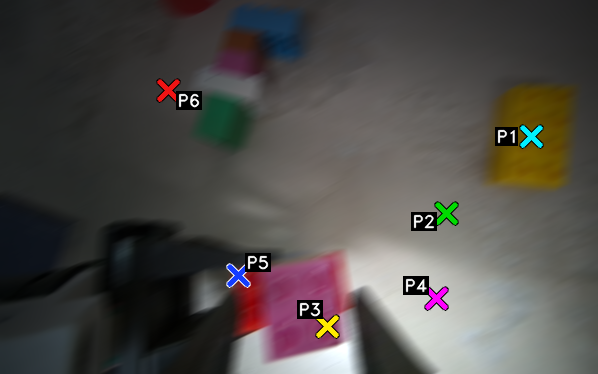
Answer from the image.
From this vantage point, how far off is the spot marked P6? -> about 24.5 cm
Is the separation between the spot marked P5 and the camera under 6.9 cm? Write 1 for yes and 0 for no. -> 0
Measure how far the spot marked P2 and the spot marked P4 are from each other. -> about 6.3 cm
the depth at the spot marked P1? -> about 14.2 cm
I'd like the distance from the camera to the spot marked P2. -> about 16.9 cm
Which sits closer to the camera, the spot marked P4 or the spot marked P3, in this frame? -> the spot marked P3
